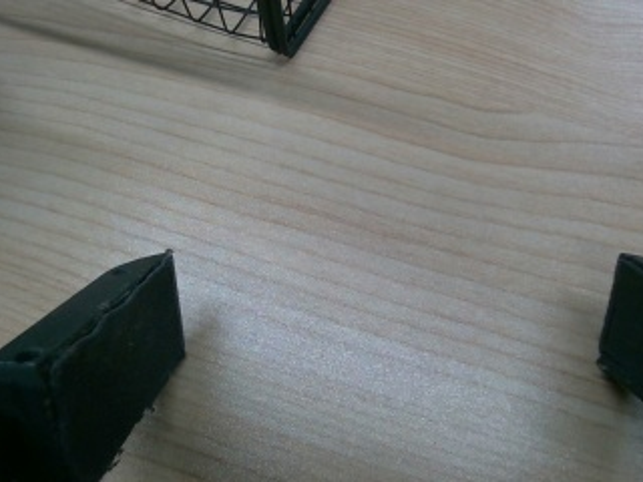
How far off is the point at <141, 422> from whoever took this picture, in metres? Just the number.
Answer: 0.092
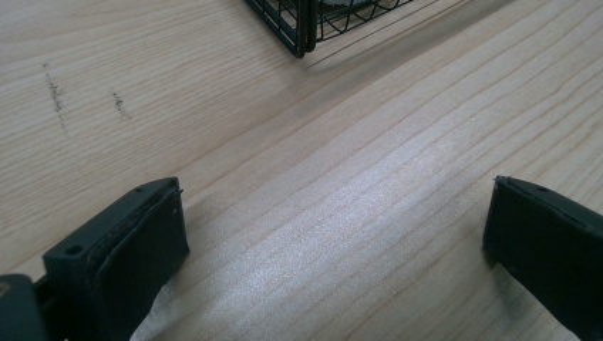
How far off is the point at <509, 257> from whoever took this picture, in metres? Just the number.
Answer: 0.079
